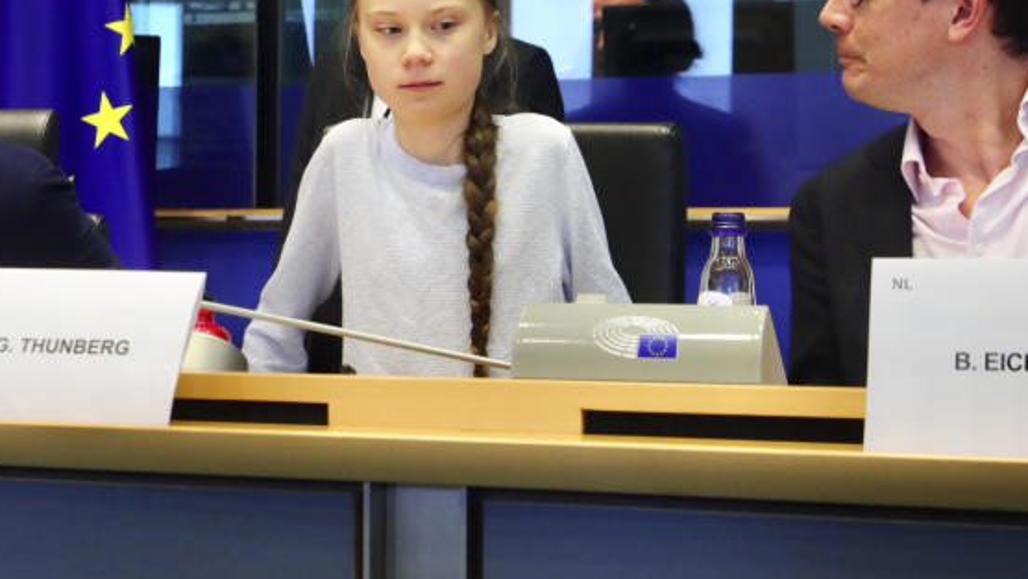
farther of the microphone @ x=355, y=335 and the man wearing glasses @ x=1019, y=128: The man wearing glasses
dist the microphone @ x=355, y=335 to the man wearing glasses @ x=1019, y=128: 0.8 m
